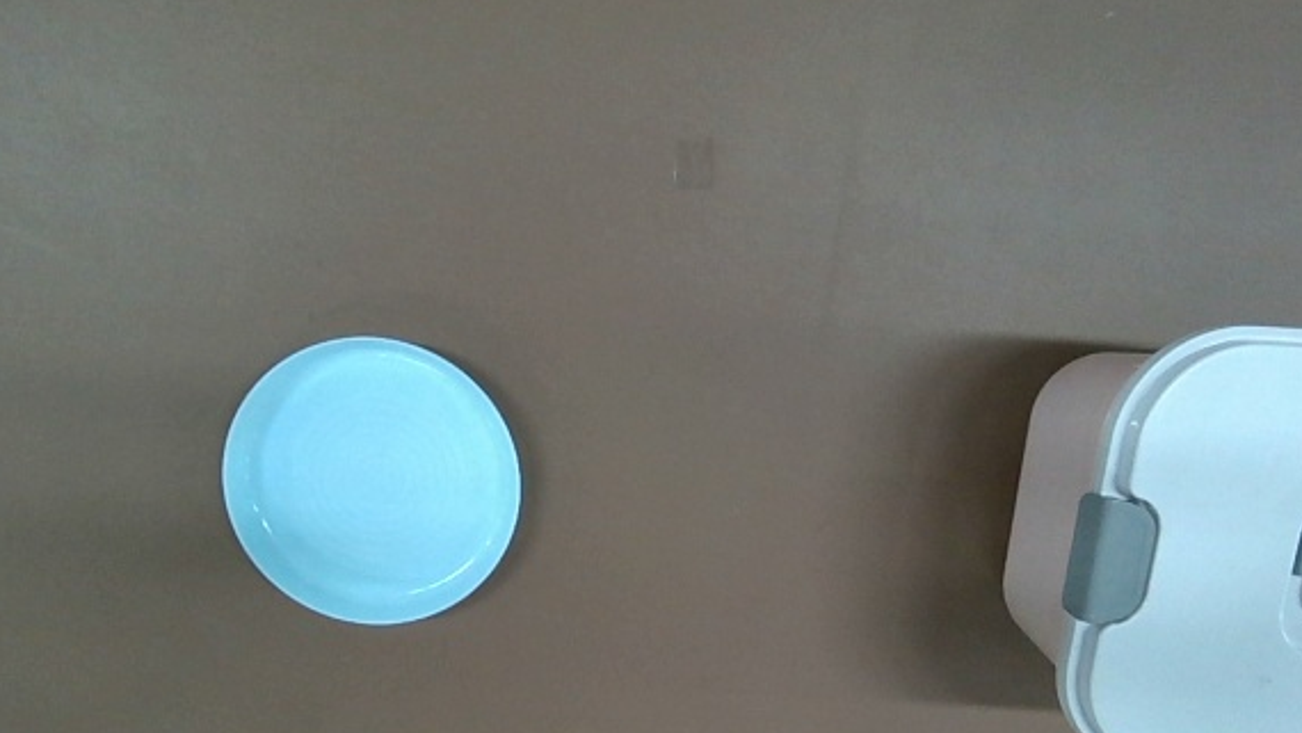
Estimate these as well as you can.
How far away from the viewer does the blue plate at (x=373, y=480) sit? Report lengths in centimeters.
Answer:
Roughly 56.9 centimeters
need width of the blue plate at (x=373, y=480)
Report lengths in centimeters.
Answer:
Roughly 18.6 centimeters
